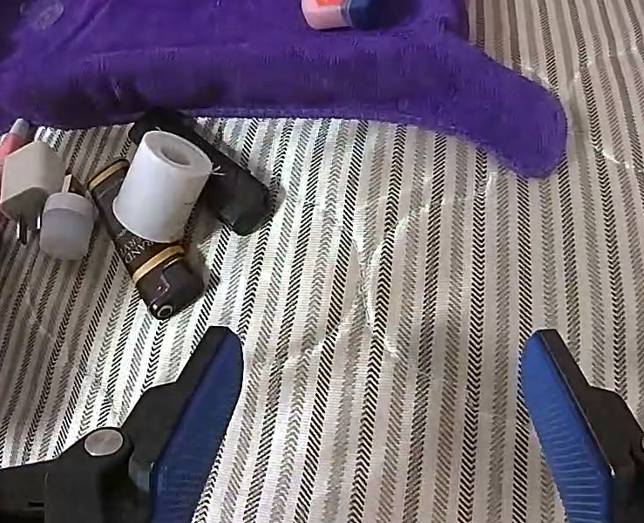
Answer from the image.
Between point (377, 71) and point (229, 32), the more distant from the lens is point (229, 32).
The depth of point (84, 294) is 0.21 m.
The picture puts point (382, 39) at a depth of 0.18 m.
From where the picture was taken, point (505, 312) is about 0.17 m away.
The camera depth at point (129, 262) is 0.20 m.
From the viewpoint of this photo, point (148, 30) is 0.27 m away.
